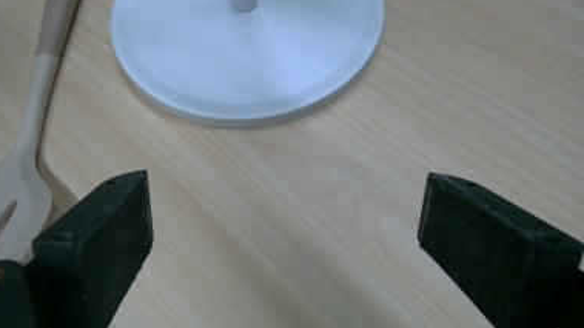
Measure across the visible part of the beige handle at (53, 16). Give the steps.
True size: about 2.1 cm
Endpoints: (43, 13), (71, 21)
Apparent size = sqrt((71 - 43)^2 + (21 - 13)^2) = 29 px
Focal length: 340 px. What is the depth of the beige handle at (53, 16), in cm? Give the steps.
Depth = focal length * true size / apparent size = 340 * 2.1 / 29 = 24.6 cm
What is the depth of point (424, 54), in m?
0.24
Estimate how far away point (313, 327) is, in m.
0.18
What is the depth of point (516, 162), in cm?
20.6
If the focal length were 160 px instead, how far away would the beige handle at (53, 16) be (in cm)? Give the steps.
Depth = focal length * true size / apparent size = 160 * 2.1 / 29 = 11.6 cm
